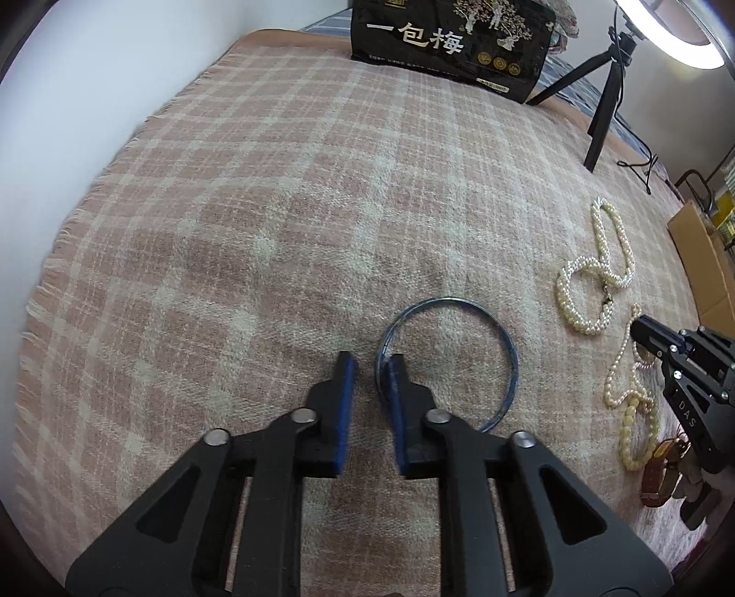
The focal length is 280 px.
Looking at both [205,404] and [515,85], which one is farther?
[515,85]

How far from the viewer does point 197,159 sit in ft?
0.510

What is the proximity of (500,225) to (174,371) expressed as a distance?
0.644 feet

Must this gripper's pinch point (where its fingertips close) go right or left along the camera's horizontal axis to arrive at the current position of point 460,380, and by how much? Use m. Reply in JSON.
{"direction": "right", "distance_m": 0.042}

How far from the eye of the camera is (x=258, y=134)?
0.171m

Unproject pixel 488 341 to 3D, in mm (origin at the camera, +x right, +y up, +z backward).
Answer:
(58, -25, -128)

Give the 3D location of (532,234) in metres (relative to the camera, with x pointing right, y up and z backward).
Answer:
(0.108, 0.036, -0.163)

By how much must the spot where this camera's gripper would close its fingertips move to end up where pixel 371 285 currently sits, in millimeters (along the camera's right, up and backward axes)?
(2, 37, -1)

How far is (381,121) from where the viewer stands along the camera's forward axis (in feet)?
0.631

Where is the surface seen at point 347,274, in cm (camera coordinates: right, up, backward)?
(-1.0, 0.7, -13.3)

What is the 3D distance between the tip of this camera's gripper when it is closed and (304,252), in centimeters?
6.1

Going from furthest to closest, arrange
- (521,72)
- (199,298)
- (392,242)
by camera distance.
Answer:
(521,72) → (392,242) → (199,298)

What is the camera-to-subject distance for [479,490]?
4.6cm

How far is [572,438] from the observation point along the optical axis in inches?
4.28

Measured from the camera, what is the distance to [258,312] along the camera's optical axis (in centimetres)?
12.0

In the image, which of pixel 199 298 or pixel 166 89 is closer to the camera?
pixel 199 298

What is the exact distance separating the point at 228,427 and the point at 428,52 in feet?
1.244

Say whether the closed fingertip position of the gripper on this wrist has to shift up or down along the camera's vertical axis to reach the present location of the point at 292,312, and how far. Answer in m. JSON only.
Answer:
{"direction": "up", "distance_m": 0.025}

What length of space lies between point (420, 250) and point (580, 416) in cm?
13.4

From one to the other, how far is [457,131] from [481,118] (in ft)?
0.176

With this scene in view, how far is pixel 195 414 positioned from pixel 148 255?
0.299 ft

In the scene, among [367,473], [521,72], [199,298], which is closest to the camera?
[367,473]

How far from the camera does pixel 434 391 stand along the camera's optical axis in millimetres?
115

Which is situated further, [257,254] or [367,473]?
[257,254]

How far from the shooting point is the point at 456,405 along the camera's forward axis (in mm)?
113

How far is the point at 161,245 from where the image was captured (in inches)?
4.94

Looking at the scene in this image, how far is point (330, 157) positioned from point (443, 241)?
8.9cm
